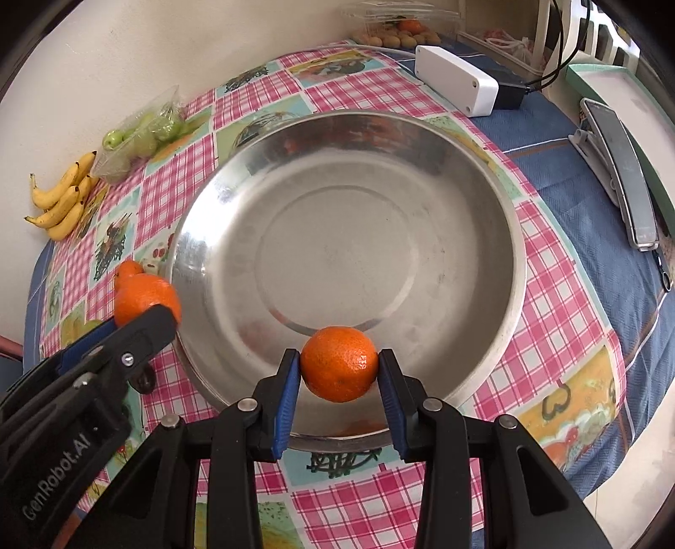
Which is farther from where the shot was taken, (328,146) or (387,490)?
(328,146)

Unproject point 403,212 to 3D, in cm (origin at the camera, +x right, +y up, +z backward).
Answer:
(4.7, 5.4, -17.0)

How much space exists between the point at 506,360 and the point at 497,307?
0.039 meters

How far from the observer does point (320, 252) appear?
17.3 cm

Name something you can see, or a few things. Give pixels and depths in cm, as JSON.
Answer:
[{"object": "orange", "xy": [340, 364], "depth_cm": 10.5}, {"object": "basin", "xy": [485, 190], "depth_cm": 13.4}]

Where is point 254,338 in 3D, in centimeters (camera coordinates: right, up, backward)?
(-5.3, -3.2, -16.1)

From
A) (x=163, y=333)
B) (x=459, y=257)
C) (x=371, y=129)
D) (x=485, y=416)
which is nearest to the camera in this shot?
(x=163, y=333)

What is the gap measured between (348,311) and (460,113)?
8.98 inches

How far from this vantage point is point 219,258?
0.604ft

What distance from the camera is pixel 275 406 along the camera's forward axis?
0.254 feet

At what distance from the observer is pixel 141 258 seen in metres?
0.212

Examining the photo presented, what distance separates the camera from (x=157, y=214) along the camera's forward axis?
23.0 cm

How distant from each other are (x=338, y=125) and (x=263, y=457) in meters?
0.217

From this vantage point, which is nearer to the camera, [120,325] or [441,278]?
[120,325]

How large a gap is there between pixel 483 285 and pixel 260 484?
18.6 centimetres

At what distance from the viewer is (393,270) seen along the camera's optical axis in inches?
6.25

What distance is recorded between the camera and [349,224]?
17.5 cm

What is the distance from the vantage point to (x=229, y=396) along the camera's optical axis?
0.409 feet
